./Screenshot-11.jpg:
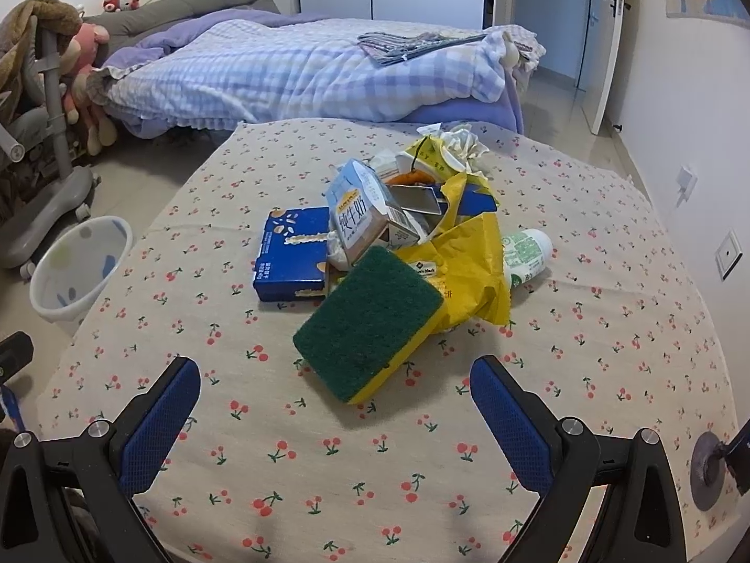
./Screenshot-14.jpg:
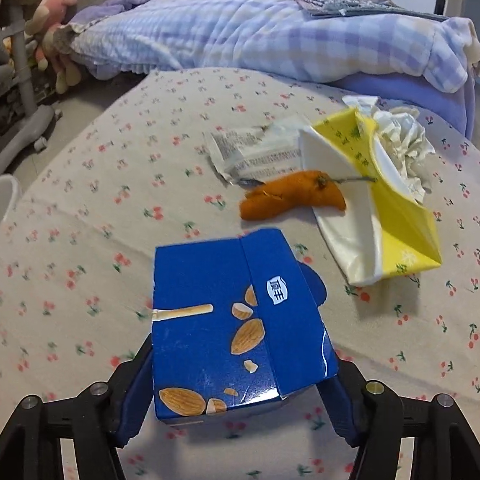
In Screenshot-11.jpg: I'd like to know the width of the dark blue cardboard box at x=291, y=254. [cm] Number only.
5.7
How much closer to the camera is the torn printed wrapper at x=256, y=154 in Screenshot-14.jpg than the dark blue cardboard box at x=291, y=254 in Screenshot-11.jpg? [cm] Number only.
8.1
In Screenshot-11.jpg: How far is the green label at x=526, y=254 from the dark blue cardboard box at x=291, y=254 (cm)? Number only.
20.3
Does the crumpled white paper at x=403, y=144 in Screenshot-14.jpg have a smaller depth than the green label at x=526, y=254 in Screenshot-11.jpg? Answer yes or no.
yes
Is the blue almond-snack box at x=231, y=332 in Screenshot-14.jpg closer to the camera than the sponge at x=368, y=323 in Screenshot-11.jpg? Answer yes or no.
yes
